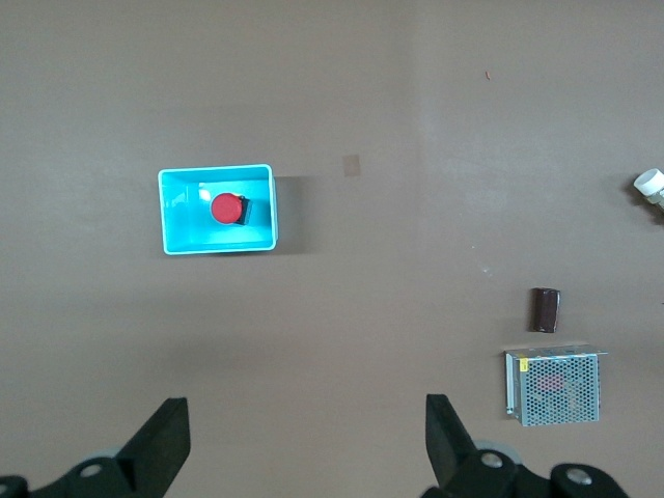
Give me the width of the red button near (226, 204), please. Approx. 38mm
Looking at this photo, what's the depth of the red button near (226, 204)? Approx. 498mm
